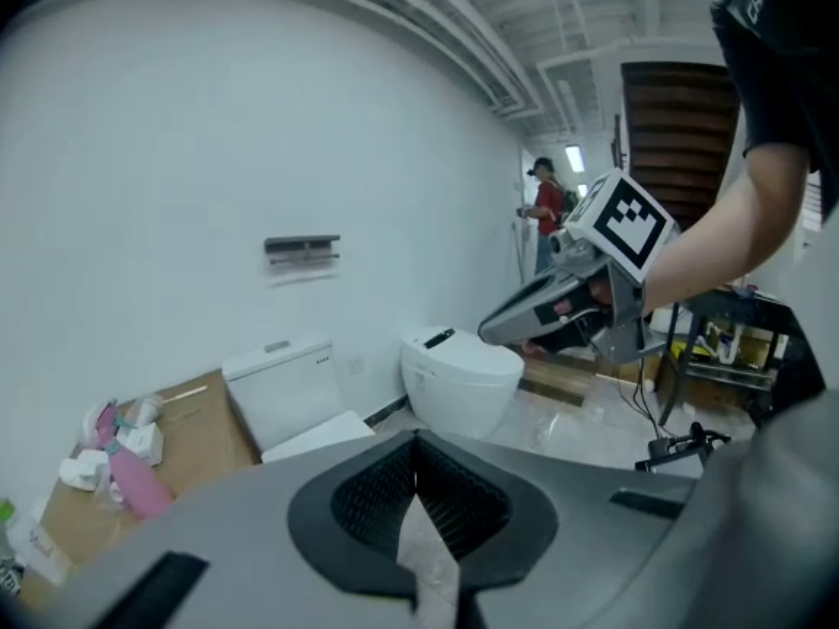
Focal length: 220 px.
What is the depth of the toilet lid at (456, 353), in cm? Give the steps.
Physical size: about 61.8 cm
Endpoints: (406, 341), (521, 370)
Size in pixels = sqrt((521 - 406)^2 + (370 - 341)^2) = 119 px
Depth = focal length * physical size / size in pixels = 220 * 61.8 / 119 = 114.3 cm
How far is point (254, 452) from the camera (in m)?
0.58
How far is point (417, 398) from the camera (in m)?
1.26
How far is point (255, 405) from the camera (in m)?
0.57
